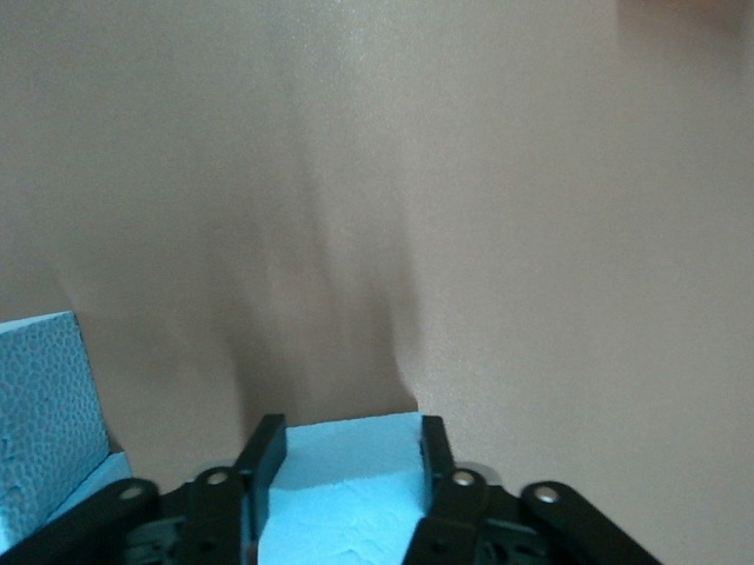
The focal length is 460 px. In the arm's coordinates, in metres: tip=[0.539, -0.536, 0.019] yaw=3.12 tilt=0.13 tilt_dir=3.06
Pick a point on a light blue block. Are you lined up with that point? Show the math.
Light blue block: pixel (53, 438)
Spot straight below the gripper: (352, 460)
Error right in the image ≈ -0.098 m
Error up in the image ≈ 0.016 m
Image right, in the arm's axes = (cos(yaw), sin(yaw)) = (cos(3.12), sin(3.12)) = (-1.000, 0.022)
Image up, in the arm's axes = (-sin(yaw), cos(yaw)) = (-0.022, -1.000)
Move = error right * image right + error up * image up = -0.098 * (-1.000, 0.022) + 0.016 * (-0.022, -1.000) = (0.098, -0.018) m
Target = tip + move = (0.539, -0.536) + (0.098, -0.018) = (0.637, -0.554) m
Distance to move = sqrt(0.098^2 + (-0.018)^2) = 0.100 m
Lined up (within 0.02 m)? 0.100 >= 0.02, so no
